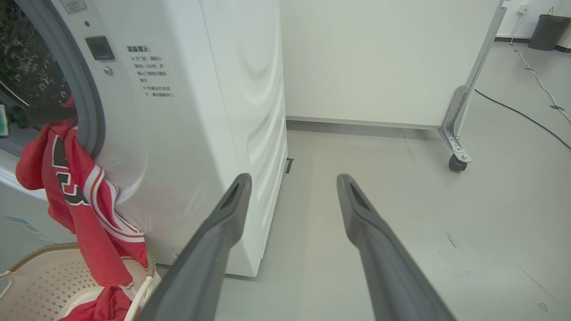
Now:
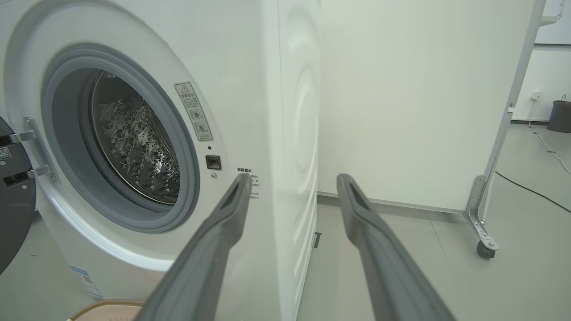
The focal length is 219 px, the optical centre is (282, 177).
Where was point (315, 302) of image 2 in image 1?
[286, 225]
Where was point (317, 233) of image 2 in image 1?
[289, 159]
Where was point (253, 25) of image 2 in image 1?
out of view
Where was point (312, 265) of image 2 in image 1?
[283, 191]
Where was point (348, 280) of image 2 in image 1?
[320, 202]
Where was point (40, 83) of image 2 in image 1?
out of view
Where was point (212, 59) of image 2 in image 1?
out of view
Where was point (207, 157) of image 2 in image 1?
[88, 40]
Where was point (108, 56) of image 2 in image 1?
out of view
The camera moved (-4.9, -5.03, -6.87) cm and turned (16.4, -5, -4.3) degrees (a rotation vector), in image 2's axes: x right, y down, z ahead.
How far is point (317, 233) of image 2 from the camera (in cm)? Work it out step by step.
Match in image 1: (289, 159)
Lens distortion: small
With the camera's turn undone = (289, 159) rotated by (-16.4, 5, 4.3) degrees = (308, 224)
Parallax in x = 308 − 317 = -9 px, too small to triangulate
Estimated depth ≈ 86.3 cm
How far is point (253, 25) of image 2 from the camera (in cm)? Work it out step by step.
Match in image 1: out of view, so can't triangulate
Estimated depth ≈ 21.8 cm
